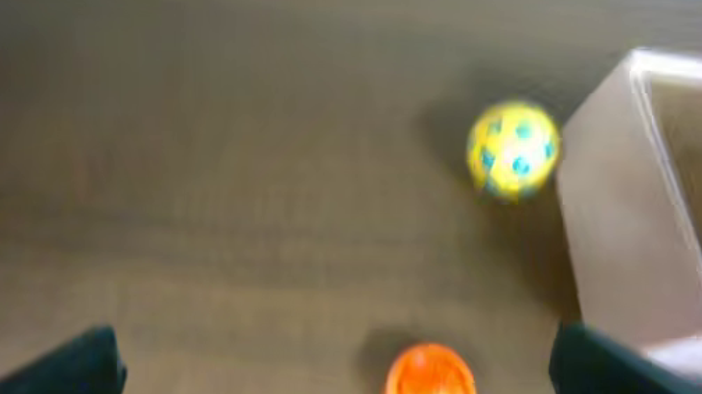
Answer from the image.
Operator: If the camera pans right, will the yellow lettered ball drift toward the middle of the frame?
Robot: yes
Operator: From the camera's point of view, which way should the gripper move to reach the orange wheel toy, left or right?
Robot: right
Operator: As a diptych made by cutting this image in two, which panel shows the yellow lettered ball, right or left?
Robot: right
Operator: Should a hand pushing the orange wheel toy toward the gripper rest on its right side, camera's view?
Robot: yes
